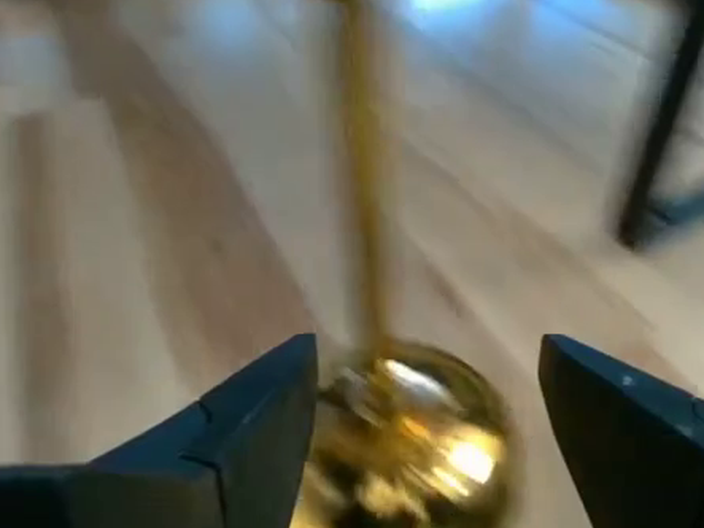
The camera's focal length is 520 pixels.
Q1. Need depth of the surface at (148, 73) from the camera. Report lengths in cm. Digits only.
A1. 30.8

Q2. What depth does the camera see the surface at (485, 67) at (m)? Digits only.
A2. 0.278

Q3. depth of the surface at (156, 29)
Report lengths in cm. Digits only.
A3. 35.2

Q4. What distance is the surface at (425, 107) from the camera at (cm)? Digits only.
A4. 25.5

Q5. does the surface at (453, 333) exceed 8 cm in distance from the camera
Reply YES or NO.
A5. YES.

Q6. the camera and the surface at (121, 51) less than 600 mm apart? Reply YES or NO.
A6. YES.

